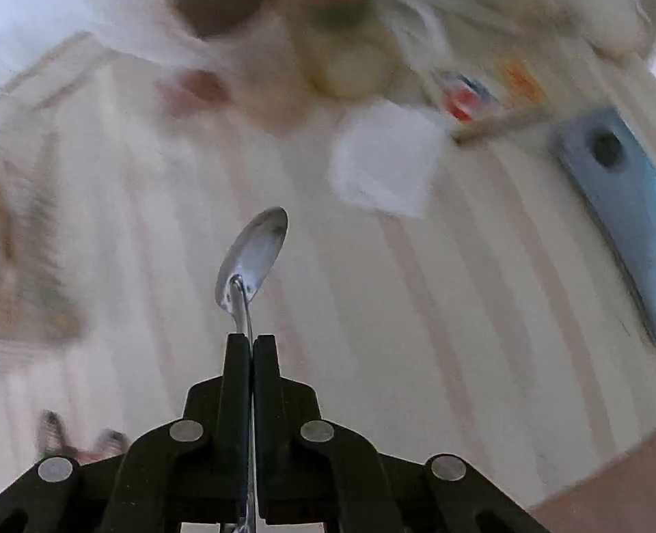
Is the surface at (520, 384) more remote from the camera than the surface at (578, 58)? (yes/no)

No

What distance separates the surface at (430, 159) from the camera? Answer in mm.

233 millimeters

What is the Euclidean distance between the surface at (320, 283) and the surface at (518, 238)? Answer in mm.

115 millimeters

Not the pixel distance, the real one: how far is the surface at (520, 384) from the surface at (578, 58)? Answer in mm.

219 millimeters

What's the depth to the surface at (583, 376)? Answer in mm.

193 millimeters

